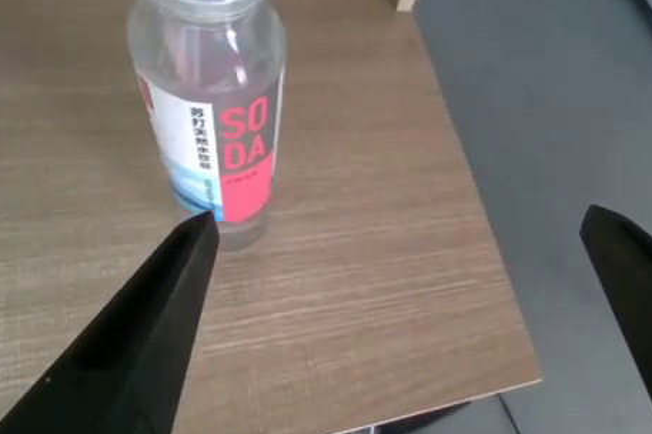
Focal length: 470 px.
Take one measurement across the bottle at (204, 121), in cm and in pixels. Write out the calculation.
Real span ≈ 5.0 cm
Opposite edges: (151, 121), (278, 121)
Span in pixels = 278 − 151 = 127 px
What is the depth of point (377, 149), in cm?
34.3
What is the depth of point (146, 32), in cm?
15.6
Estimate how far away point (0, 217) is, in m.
0.268
